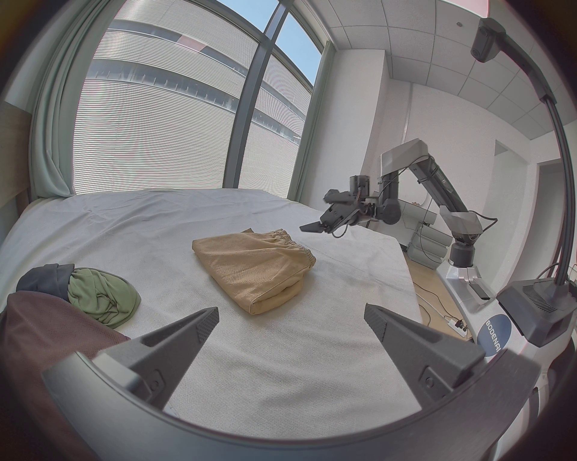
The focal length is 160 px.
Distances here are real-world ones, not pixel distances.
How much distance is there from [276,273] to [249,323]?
0.107 metres

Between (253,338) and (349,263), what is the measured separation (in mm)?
406

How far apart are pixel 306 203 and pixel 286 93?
1449 millimetres

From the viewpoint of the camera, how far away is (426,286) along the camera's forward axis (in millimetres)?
1355

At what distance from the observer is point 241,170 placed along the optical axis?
1465mm

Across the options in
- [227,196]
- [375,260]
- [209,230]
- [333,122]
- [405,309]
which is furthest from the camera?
[333,122]

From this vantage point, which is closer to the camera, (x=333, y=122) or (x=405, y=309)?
(x=405, y=309)

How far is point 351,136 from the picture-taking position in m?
1.720

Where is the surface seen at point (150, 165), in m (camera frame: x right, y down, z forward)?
(-0.960, -0.458, 0.808)

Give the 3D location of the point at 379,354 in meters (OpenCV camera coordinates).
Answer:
(0.161, 0.217, 0.203)

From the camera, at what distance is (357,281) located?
0.415 m

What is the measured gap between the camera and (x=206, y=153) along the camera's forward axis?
1.170 metres

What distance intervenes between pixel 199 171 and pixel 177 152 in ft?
0.838

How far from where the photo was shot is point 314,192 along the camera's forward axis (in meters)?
2.111

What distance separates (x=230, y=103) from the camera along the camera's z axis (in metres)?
1.120

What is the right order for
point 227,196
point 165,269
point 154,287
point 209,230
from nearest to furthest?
point 154,287 < point 165,269 < point 209,230 < point 227,196

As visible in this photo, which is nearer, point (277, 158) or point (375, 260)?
point (375, 260)

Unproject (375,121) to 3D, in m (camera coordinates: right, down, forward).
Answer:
(1.161, -1.452, 1.628)

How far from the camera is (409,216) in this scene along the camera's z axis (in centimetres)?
212.7

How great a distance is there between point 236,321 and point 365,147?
85.06 inches

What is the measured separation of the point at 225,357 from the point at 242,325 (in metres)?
0.060

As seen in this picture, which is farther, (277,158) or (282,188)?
(282,188)

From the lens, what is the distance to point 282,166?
1.888 m
